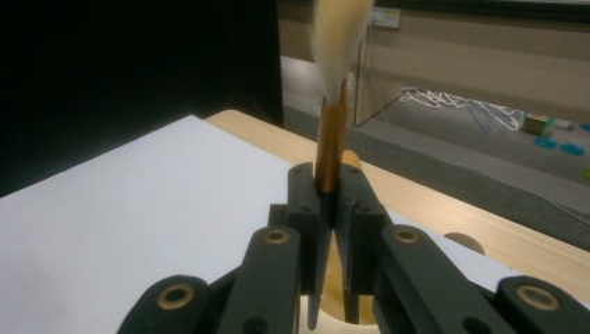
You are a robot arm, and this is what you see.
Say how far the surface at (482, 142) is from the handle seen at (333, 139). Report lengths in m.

1.90 m

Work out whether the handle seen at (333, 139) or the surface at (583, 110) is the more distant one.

The surface at (583, 110)

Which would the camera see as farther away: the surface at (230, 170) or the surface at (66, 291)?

The surface at (230, 170)

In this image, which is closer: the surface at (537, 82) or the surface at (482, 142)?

The surface at (537, 82)

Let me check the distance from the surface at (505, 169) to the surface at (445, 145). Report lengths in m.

0.31 m

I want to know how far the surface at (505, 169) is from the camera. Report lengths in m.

1.49 m

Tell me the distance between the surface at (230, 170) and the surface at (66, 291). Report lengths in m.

0.25 m

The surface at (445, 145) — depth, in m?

1.67 m

